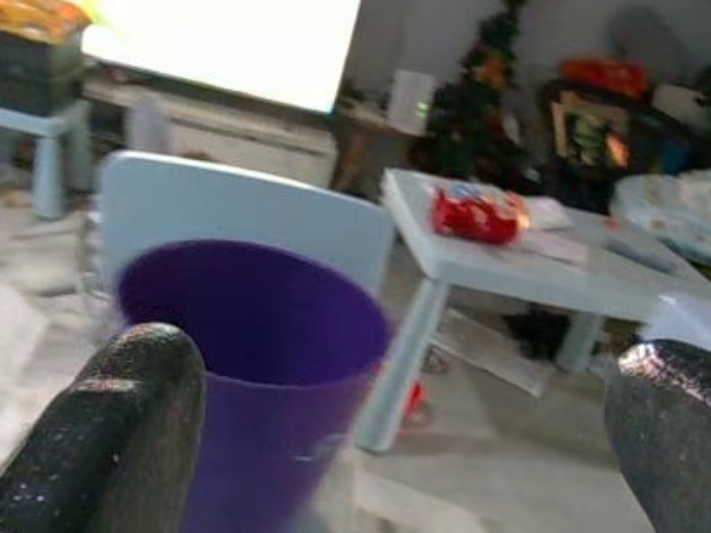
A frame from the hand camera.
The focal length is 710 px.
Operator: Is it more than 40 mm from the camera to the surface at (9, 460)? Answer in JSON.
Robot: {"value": true}
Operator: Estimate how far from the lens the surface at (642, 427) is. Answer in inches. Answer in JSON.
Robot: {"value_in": 3.6}
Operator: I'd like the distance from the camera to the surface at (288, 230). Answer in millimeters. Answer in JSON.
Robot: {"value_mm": 906}
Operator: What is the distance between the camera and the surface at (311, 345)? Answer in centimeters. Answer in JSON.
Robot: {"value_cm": 84.8}
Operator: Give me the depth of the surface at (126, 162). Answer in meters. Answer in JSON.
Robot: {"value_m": 0.863}
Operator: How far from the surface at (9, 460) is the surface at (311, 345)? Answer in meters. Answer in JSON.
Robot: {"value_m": 0.786}
